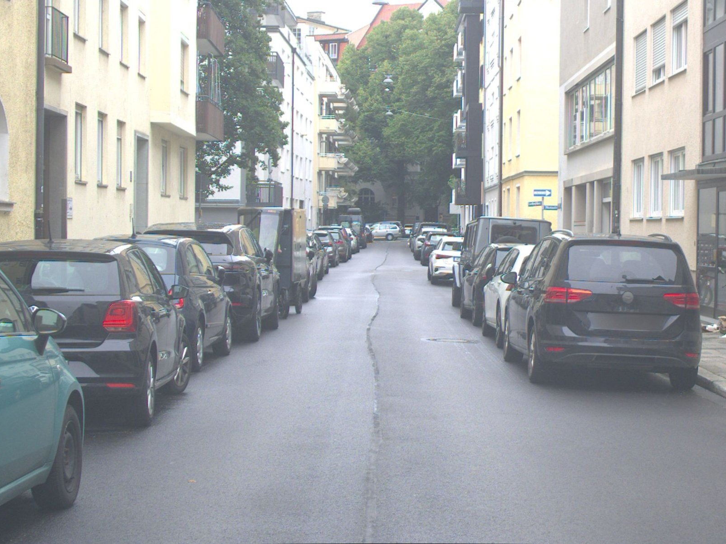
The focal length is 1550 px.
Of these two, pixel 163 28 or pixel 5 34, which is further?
pixel 163 28

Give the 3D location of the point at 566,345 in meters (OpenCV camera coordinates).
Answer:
(2.07, 0.74, 15.77)

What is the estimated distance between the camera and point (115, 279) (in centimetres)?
1170

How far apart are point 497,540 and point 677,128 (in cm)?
2411

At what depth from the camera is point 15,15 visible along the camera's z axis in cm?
2420

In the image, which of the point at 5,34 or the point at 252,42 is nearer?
the point at 5,34

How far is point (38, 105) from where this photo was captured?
25.8 metres

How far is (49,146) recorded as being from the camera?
26.6 meters

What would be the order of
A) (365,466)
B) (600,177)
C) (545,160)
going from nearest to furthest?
(365,466)
(600,177)
(545,160)

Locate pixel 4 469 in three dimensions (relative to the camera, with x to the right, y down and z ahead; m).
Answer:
(-1.62, 0.89, 7.07)

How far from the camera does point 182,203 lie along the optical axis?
43.5 m

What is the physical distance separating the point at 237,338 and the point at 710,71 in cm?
1270

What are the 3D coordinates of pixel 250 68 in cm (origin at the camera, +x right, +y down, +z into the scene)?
(-371, -667, 5130)

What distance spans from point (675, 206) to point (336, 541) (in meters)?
25.2

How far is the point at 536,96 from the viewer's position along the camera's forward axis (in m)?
65.3

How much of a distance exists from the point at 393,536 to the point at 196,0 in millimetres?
35898

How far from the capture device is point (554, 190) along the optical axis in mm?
62336

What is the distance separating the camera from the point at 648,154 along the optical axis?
114ft

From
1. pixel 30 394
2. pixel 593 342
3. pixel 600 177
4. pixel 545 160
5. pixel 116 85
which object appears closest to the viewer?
pixel 30 394

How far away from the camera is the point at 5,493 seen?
719cm

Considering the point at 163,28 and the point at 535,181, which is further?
the point at 535,181

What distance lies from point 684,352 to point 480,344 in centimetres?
684

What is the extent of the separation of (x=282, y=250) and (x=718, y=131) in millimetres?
8087
